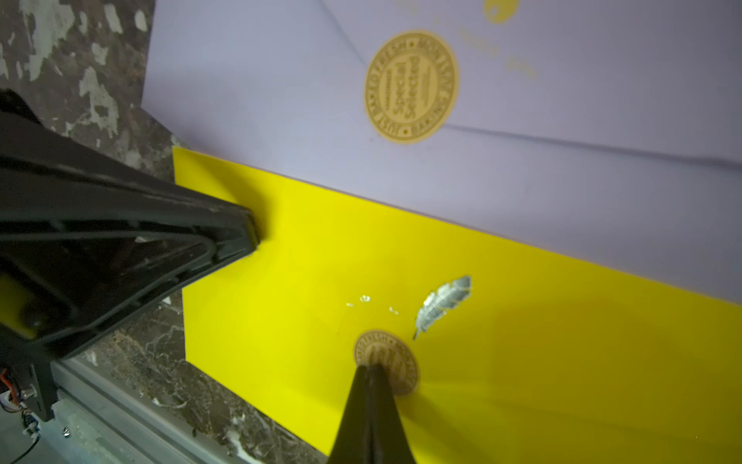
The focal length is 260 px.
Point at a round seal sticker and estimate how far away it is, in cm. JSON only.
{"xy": [410, 89], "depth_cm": 6.9}
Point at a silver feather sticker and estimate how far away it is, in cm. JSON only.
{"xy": [454, 292], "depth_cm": 7.5}
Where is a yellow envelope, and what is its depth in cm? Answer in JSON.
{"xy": [583, 363], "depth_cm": 6.5}
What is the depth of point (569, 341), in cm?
6.6
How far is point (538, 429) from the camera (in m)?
0.073
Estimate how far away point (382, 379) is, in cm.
8.4
